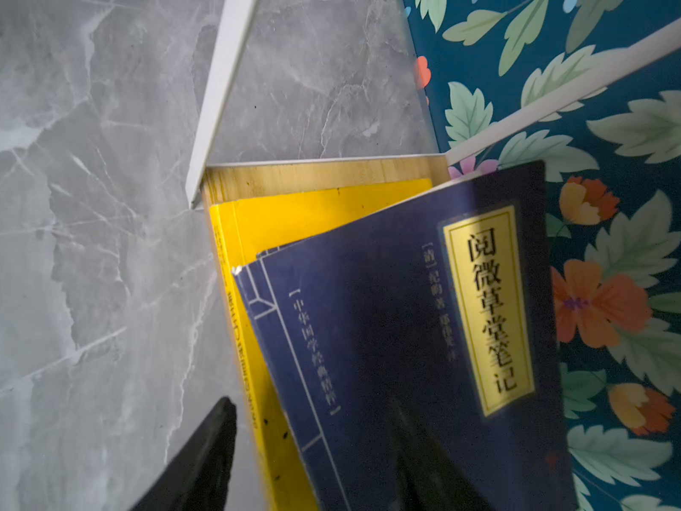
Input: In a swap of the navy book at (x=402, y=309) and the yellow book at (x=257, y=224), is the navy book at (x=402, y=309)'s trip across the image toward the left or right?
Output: left
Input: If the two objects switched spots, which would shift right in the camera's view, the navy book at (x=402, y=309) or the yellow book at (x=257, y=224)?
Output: the yellow book
